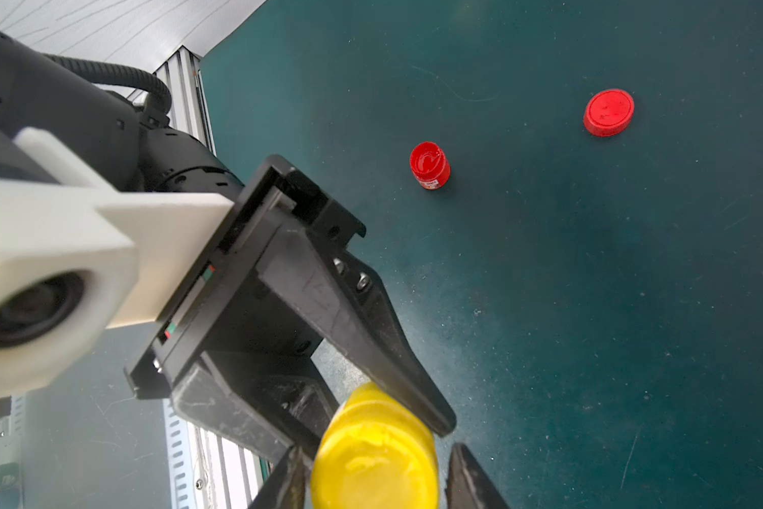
measured distance the red lid at (609,112) to the red jar at (429,166): 0.148 meters
the red jar at (429,166) width, estimated: 0.032 meters
